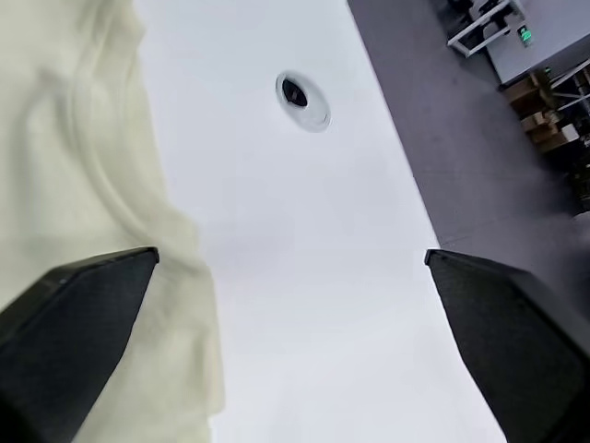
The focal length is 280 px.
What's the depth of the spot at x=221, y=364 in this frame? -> Approx. 14.4 centimetres
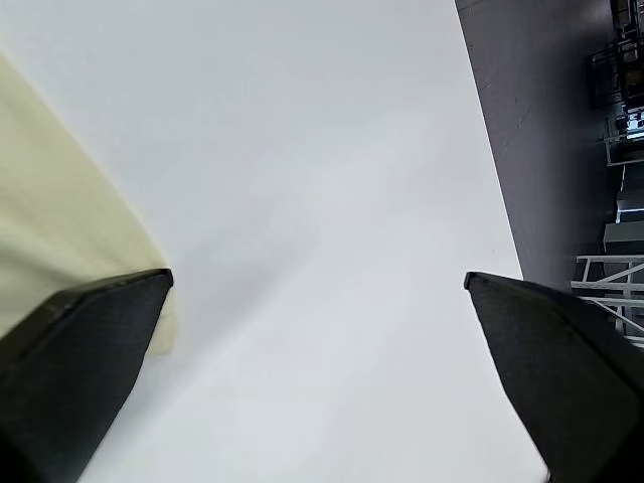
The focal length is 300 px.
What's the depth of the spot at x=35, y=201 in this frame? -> Approx. 7.2 centimetres
